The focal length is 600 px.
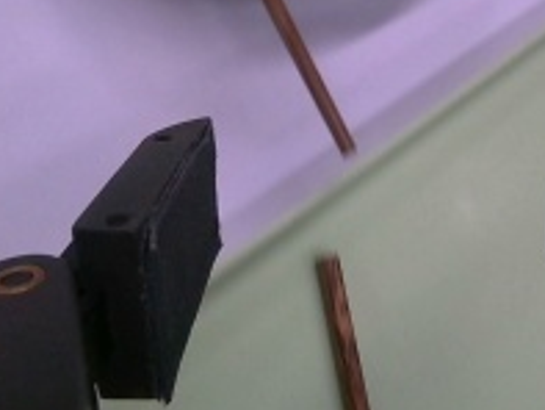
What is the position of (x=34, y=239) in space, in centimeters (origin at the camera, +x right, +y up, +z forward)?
(-6.4, -0.9, 17.1)

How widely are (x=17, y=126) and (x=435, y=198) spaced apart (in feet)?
0.428

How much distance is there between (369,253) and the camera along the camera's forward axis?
18.7 cm

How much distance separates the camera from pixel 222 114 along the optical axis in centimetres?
19.3

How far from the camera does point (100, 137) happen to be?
18.2 cm

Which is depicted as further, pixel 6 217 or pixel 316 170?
pixel 316 170

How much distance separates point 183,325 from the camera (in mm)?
87

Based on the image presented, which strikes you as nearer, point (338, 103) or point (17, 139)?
point (17, 139)

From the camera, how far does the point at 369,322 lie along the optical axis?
0.181 m

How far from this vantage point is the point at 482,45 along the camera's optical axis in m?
0.226

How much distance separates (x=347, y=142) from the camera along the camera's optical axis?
19.4 centimetres

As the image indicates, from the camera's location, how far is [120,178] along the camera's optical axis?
0.086 meters

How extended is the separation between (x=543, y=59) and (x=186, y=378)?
0.176 m

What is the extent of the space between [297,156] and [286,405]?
0.247 feet

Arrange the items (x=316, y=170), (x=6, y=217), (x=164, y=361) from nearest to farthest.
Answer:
(x=164, y=361) < (x=6, y=217) < (x=316, y=170)

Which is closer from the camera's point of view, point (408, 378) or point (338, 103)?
point (408, 378)

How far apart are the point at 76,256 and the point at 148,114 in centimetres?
11.7

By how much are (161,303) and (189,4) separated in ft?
0.480

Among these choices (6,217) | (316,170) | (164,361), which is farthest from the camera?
(316,170)

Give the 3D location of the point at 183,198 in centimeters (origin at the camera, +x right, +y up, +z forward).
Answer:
(-1.2, 0.1, 8.5)

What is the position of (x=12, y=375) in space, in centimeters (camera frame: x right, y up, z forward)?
(-2.4, -1.5, 5.9)

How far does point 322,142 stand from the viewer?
0.198m
